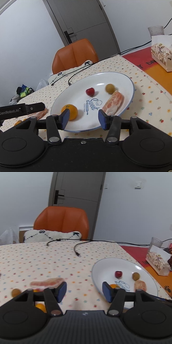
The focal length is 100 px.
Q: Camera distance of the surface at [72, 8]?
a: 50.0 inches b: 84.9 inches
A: a
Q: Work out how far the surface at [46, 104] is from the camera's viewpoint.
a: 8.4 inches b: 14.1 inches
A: b
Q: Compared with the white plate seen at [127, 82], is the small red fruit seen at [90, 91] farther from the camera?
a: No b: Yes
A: b
